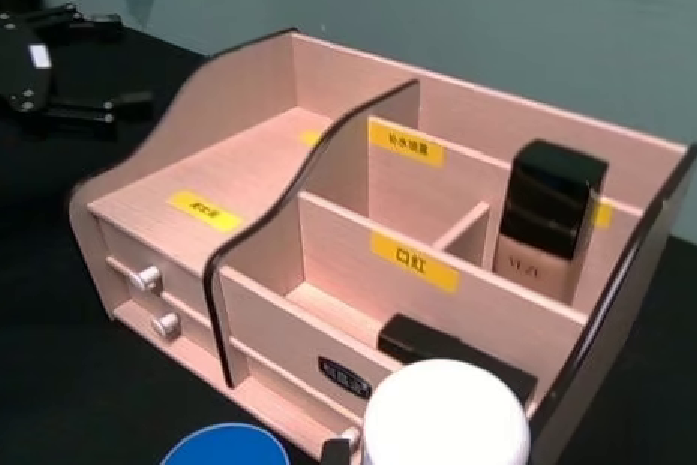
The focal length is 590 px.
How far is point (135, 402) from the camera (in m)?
0.329
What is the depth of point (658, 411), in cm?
33.4
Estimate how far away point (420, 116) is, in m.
0.376
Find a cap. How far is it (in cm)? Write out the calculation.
Pixel: (556, 179)
Opposite edges: (533, 245), (565, 147)
Apparent span = √((565 - 533)² + (245 - 147)²) = 103 px
True span ≈ 4.6 cm
Distance from the camera = focal length · true span / apparent span = 590 · 4.6 / 103 = 26.3 cm
